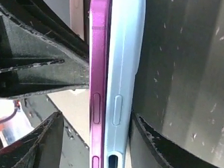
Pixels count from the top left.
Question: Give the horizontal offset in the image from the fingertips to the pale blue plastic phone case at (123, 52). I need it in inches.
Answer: Something like 0.5 in right.

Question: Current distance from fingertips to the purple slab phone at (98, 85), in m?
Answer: 0.029 m, roughly.

